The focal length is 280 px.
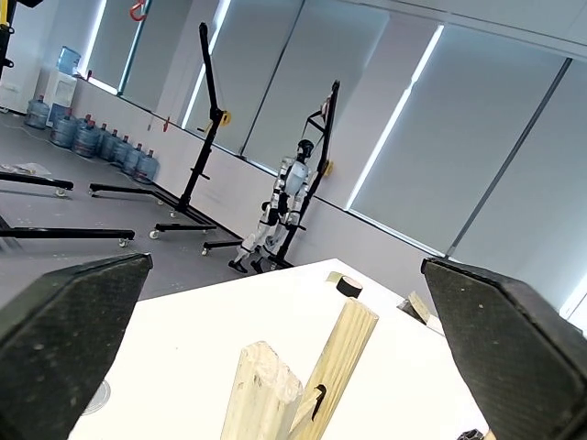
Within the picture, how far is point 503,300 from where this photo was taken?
6.2cm

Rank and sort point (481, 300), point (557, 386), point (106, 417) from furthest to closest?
point (106, 417), point (481, 300), point (557, 386)

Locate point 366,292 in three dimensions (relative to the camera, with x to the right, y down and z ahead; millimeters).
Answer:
(315, 228, 1199)

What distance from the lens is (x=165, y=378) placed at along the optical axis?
39.9 cm

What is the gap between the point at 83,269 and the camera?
2.68 inches

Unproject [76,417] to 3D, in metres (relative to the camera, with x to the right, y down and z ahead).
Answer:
(-0.049, 0.040, 0.062)

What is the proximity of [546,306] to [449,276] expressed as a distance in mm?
25

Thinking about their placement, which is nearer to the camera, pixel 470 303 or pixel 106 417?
pixel 470 303

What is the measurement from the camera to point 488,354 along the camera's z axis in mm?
65

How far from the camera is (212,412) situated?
1.251 ft

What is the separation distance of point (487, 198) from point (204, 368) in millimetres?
2659

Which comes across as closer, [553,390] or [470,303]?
[553,390]

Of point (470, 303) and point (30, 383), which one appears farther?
point (470, 303)

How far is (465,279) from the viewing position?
7.5 centimetres

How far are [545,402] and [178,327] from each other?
0.535 metres

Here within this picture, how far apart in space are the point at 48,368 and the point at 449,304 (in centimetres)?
9.7

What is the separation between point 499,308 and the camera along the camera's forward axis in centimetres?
6.3

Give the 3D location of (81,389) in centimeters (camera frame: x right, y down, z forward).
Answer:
(-4.8, 3.4, 6.3)

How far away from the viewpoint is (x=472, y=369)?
71 mm

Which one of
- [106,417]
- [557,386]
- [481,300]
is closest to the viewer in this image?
[557,386]

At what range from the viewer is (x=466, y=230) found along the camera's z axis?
2.426 meters

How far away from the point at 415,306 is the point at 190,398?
1.015 meters
